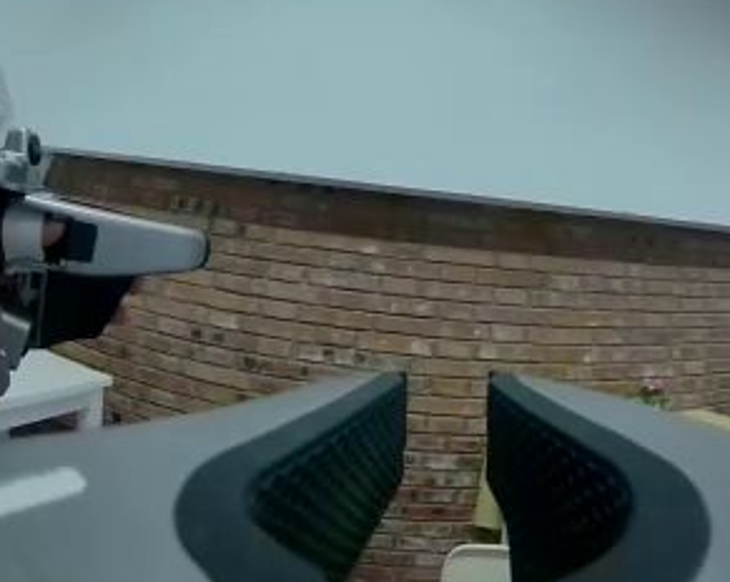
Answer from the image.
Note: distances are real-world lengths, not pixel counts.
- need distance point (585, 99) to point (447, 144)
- 20.8 in
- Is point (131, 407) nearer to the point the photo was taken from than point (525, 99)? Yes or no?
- no
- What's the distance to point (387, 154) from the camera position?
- 42.3 in
